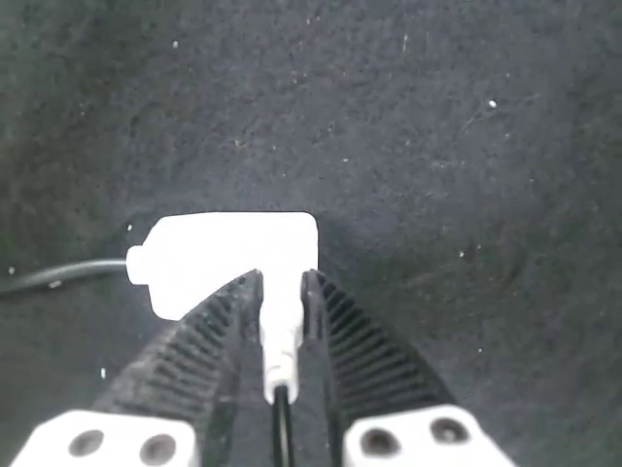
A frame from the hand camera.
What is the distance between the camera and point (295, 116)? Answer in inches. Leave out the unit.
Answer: 4.1
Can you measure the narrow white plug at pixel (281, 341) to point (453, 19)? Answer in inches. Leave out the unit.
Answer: 3.4
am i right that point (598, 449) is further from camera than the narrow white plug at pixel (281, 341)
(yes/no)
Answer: Yes.
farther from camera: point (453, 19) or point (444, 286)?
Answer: point (444, 286)
